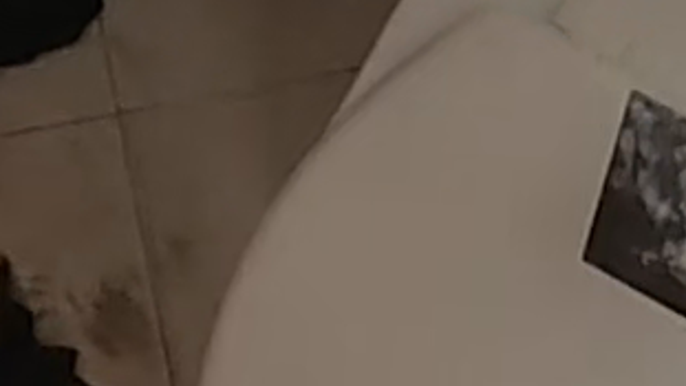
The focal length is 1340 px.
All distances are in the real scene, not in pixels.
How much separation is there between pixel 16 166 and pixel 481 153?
65.9cm

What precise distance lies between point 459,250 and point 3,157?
2.154 ft

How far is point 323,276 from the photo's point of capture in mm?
887

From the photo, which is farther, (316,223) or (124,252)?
(124,252)

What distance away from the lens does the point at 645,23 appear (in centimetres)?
85.4

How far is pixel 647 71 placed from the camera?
0.87 metres

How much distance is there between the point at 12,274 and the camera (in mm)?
1379

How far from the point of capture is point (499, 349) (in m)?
0.87

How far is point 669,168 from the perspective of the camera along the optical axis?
73.2 cm

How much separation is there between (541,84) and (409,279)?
0.503ft

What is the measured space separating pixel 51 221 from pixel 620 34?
707 millimetres

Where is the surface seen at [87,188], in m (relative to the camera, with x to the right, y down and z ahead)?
(-0.250, -0.004, 1.369)

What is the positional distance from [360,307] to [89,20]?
60.0cm

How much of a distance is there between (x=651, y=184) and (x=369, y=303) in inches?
8.93

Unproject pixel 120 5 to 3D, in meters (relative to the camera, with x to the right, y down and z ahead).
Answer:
(-0.223, -0.189, 1.400)

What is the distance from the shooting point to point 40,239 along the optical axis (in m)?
1.38

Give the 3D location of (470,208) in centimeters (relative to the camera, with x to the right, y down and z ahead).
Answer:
(8.3, 1.0, 86.4)

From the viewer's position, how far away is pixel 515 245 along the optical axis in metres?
0.86

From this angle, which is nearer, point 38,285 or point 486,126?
point 486,126

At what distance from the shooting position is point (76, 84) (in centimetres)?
136.5
